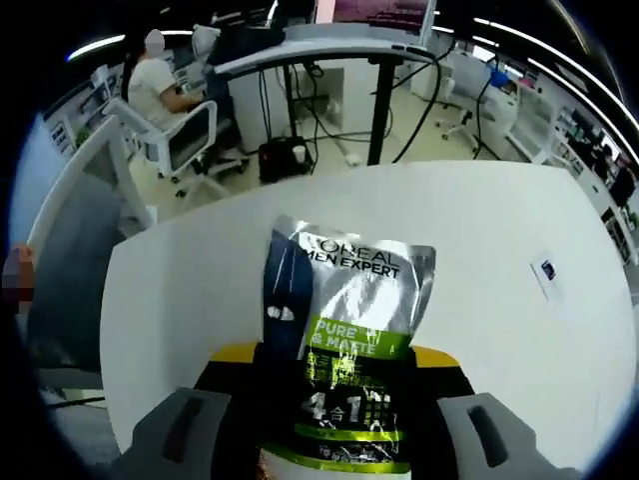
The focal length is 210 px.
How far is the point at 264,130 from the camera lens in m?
1.275

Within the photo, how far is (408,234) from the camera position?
0.534 ft

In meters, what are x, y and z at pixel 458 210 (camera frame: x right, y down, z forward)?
(0.124, -0.040, 0.180)

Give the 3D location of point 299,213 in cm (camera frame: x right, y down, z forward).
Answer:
(-2.8, -3.1, 17.2)

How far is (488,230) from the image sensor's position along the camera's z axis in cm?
16.8

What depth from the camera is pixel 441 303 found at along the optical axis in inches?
5.22

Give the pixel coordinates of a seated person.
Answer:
[160,85]

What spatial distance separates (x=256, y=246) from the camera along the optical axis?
0.511 feet

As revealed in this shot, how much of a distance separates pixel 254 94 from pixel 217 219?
53.37 inches

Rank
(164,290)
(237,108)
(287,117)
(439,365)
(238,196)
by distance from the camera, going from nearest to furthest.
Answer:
(439,365)
(164,290)
(238,196)
(237,108)
(287,117)

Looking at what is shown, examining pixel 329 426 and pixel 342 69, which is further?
pixel 342 69

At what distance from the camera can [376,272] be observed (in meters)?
0.143

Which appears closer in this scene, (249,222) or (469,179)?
(249,222)

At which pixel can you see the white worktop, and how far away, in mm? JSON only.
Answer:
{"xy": [180, 289], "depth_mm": 135}

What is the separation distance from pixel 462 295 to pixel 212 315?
0.602ft

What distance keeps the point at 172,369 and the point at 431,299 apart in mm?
196

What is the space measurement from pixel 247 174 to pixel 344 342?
150.5 centimetres

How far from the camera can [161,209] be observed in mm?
1226

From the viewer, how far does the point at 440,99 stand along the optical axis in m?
1.675
